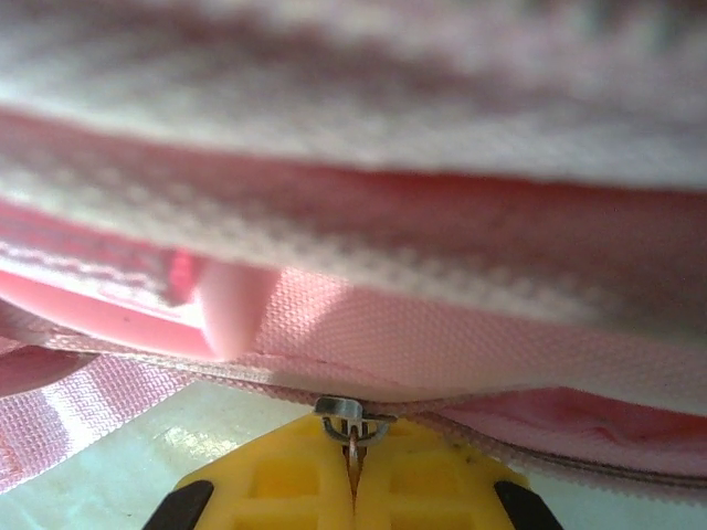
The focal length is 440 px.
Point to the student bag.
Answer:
(464,342)

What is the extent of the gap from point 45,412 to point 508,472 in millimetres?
114

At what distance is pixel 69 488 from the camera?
11.0cm

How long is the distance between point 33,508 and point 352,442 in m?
0.10

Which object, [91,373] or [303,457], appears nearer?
[303,457]

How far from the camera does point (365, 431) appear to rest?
7.6 centimetres

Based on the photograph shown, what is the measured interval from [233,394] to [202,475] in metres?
0.04

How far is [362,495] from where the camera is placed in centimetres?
6.1

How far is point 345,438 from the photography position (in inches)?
2.89

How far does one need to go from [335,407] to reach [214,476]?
22mm

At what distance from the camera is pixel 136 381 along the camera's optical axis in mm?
108

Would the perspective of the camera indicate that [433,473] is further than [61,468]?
No

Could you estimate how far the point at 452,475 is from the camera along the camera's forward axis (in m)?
0.07

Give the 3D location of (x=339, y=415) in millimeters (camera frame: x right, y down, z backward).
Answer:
(-2, 25, -75)

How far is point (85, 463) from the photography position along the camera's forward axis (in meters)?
0.11

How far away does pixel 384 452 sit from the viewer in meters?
0.07

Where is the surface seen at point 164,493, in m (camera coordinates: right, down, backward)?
(-0.047, 0.056, -0.107)
